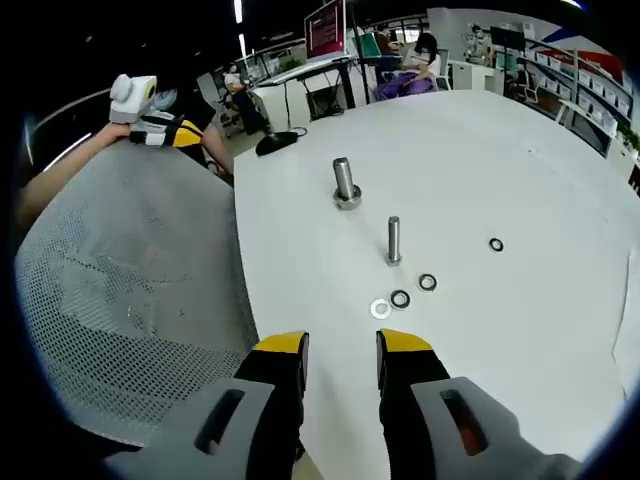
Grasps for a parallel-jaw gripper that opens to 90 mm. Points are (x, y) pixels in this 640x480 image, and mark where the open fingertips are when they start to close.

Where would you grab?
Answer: [[376, 253], [410, 234]]

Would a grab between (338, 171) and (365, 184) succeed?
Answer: Yes

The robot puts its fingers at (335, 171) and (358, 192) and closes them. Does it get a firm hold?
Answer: Yes

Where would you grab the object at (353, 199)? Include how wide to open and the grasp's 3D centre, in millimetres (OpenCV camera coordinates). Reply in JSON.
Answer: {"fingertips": [[322, 181], [369, 179]], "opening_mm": 61, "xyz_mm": [14, -74, 256]}

